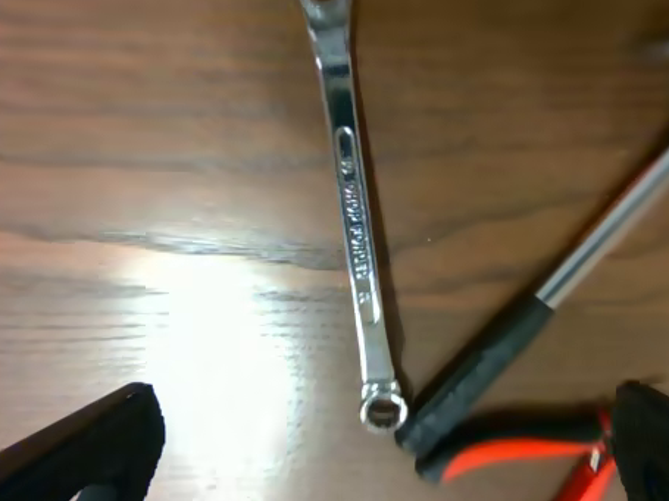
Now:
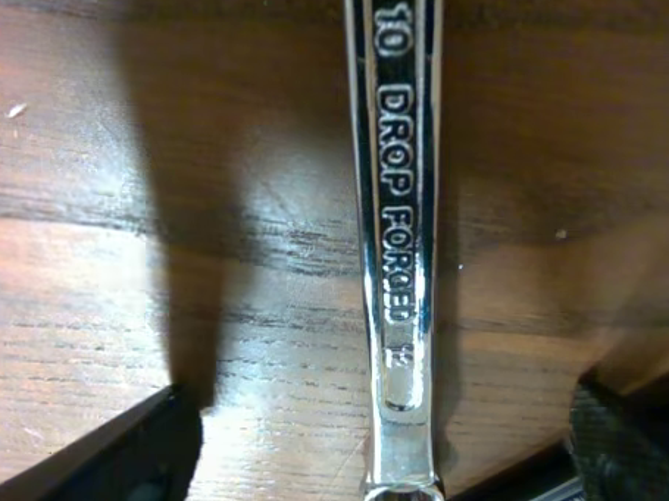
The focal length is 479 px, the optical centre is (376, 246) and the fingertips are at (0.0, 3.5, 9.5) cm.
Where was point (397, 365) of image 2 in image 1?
[364, 300]
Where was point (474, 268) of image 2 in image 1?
[396, 259]
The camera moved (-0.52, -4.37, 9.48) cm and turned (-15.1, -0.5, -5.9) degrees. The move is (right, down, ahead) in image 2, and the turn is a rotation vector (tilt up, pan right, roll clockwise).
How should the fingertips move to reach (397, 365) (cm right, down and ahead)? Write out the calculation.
Match in image 1: (364, 300)
Lens distortion: small
Without the rotation = (364, 300) rotated by (15.1, 0.5, 5.9) degrees = (369, 172)
Shift in y = 172 − 365 = -193 px
Pixels from centre = 172 − 246 = -74 px
Depth = (focal length × move down − pixels from centre × move ahead) / shift = (479 × (-4.37) − (-74) × 9.48) / (-193) = (-2093.23 − (-701.52)) / (-193) = -1391.71 / (-193) = 7.2 cm
Right of the camera = (x − centre x) × depth / focal length = (397 − 376) × 7.2 / 479 = 0.3 cm
Down from the camera = (y − centre y) × depth / focal length = (365 − 246) × 7.2 / 479 = 1.8 cm
Offset = (right, down, depth) − fingertips = (0.3, 1.8, 7.2) − (0.0, 3.5, 9.5) = (0.3, -1.7, -2.3) cm
Between the fingers? no
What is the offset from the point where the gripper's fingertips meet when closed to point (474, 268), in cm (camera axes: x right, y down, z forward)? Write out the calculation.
Match in image 1: (396, 259)
Lens distortion: small
Without the rotation = (396, 259) rotated by (15.1, 0.5, 5.9) degrees = (406, 133)
Shift in y = 133 − 268 = -135 px
Pixels from centre = 133 − 246 = -113 px
Depth = (focal length × move down − pixels from centre × move ahead) / shift = (479 × (-4.37) − (-113) × 9.48) / (-135) = (-2093.23 − (-1071.24)) / (-135) = -1021.99 / (-135) = 7.6 cm
Right of the camera = (x − centre x) × depth / focal length = (474 − 376) × 7.6 / 479 = 1.6 cm
Down from the camera = (y − centre y) × depth / focal length = (268 − 246) × 7.6 / 479 = 0.3 cm
Offset = (right, down, depth) − fingertips = (1.6, 0.3, 7.6) − (0.0, 3.5, 9.5) = (1.6, -3.2, -1.9) cm
Between the fingers? no
